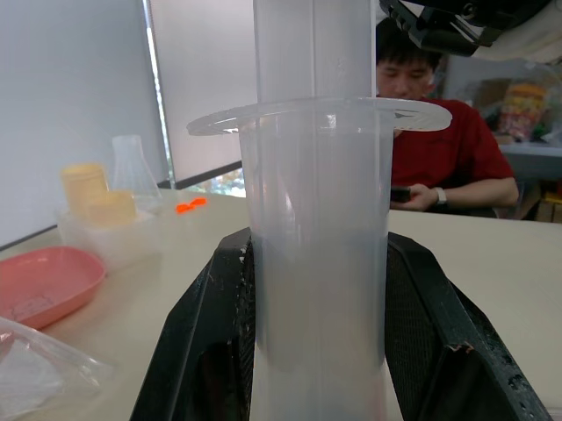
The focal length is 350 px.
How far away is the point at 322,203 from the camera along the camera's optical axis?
75mm

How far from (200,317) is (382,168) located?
0.050 metres

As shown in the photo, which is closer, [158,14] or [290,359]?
[290,359]

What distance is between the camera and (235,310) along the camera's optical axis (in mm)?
64

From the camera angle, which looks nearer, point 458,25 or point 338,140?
point 338,140

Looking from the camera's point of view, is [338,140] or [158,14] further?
[158,14]

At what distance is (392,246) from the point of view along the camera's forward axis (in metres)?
0.082

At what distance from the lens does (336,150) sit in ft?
0.240

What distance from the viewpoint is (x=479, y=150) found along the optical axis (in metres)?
0.922

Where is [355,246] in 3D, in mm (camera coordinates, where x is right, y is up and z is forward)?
(16, -8, 77)

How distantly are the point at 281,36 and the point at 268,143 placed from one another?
0.080ft

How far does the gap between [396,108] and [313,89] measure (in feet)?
0.061

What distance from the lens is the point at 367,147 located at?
0.074 m

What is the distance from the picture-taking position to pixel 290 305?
0.262 feet

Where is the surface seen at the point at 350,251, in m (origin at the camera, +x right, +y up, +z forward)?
(0.015, -0.009, 0.077)

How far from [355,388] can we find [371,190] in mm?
49

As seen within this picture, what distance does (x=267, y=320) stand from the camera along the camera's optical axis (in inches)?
3.33

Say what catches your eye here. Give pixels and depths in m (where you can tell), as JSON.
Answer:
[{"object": "pink plate", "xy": [40, 280]}, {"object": "red shirt", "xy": [448, 149], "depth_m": 0.955}]
